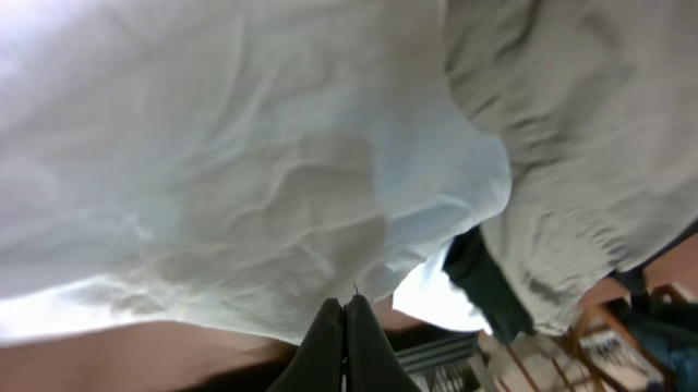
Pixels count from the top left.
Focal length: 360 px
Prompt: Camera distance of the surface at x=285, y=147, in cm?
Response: It's roughly 21.4 cm from the lens.

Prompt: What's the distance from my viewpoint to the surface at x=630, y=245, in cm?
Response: Roughly 29.2 cm.

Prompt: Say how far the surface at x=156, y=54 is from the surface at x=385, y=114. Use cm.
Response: 12.7 cm or so.

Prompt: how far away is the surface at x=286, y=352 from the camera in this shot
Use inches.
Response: Around 13.9 in.

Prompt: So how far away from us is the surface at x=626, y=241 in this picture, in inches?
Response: The depth is 11.3 in.

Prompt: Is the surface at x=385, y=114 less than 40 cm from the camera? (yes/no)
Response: yes

